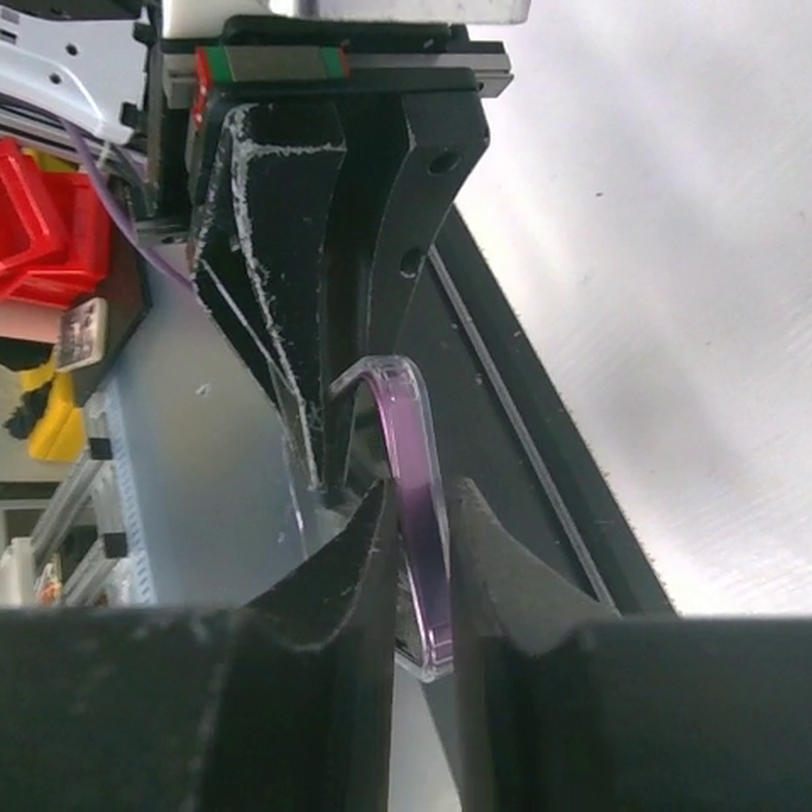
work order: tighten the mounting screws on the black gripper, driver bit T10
> left/right distance from the fingertips to the black strip near (564, 491)
Tell me briefly.
Just about 6.9 cm to the right.
> Question for the scene: gripper goes 20 cm ahead in its facing direction — is the black strip near (564, 491) still beyond it? Write 1 for yes and 0 for no.
0
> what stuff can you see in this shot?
there are dark gripper jaws, a purple item with a clear edge, a scuffed black gripper, red bins, some yellow items, a purple cable and a pale surface.
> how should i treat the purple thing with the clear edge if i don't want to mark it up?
grip it gently by its sides with light, even pressure so it doesn't get scratched or slip.
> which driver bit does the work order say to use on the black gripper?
it says to use a T10 bit.
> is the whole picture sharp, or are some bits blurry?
some bits are blurry, especially the dark jaws right up close at the bottom.
